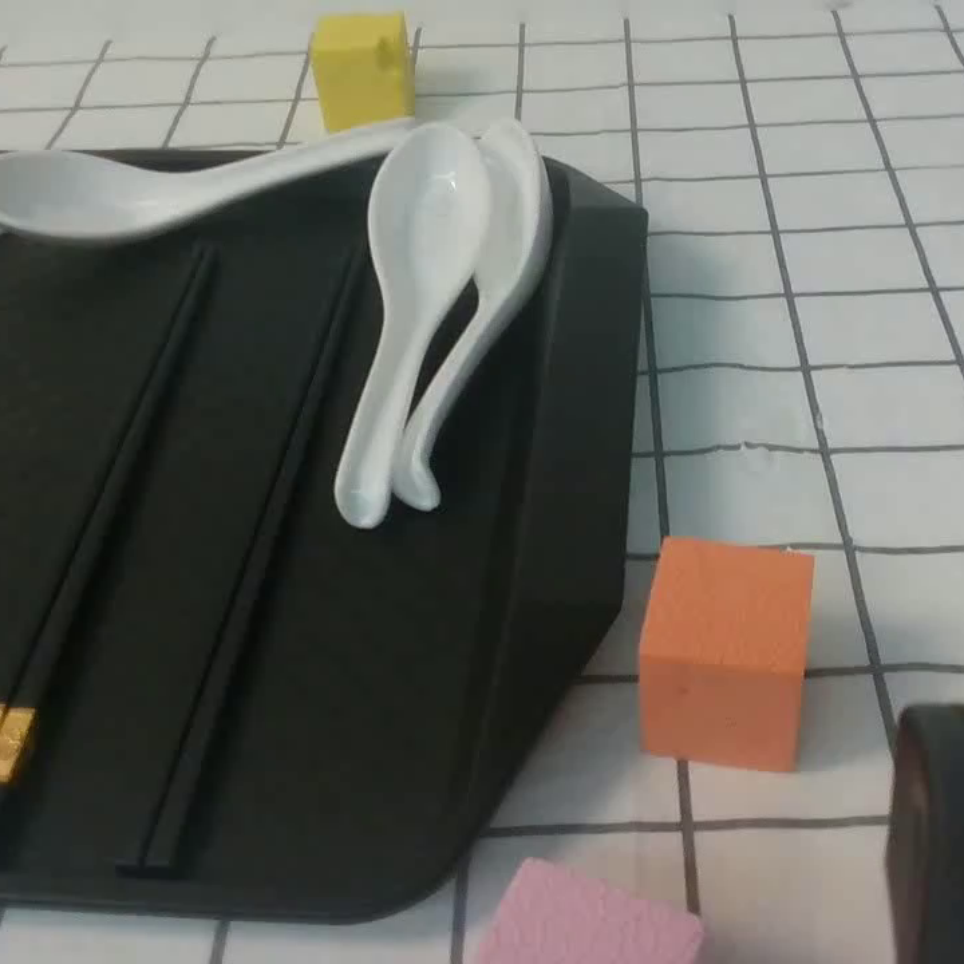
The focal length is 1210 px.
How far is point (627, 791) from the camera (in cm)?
23.2
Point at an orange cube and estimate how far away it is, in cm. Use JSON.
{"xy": [722, 654], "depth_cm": 21.7}
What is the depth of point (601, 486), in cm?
26.4
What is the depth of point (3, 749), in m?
0.244
